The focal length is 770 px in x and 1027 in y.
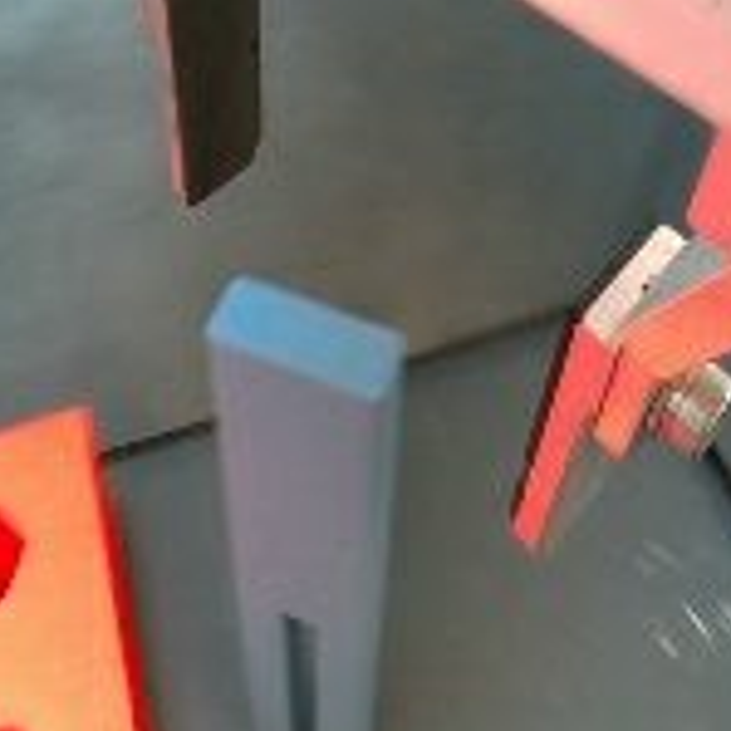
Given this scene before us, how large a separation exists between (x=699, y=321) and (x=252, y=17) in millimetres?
81

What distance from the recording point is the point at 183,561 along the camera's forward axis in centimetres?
30.6

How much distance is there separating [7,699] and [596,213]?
0.991ft

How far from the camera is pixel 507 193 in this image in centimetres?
36.9

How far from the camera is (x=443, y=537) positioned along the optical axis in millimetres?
318

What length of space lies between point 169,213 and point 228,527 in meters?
0.103

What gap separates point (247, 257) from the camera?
1.112 ft

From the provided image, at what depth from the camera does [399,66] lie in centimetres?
34.8

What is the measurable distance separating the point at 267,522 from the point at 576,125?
0.248 metres

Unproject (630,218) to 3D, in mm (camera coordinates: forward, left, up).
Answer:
(388, -128, 53)

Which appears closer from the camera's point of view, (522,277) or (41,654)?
(41,654)

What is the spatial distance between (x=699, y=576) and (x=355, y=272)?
0.569 ft

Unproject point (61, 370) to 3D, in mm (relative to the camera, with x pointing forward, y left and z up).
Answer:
(319, 129, -1)

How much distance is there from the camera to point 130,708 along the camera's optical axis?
0.722 ft

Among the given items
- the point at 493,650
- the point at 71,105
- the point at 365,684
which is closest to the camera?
the point at 365,684

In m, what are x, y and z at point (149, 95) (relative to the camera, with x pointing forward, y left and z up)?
(0.324, 0.090, 0.084)

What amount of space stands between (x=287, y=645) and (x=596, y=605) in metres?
0.138

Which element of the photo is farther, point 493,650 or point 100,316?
point 100,316

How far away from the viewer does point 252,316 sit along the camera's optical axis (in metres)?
0.164

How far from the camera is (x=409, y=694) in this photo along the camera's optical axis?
0.919 feet

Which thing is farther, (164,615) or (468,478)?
(468,478)

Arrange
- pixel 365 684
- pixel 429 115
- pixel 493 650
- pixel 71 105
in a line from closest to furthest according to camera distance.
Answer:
pixel 365 684 → pixel 493 650 → pixel 71 105 → pixel 429 115

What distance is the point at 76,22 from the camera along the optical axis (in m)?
0.315
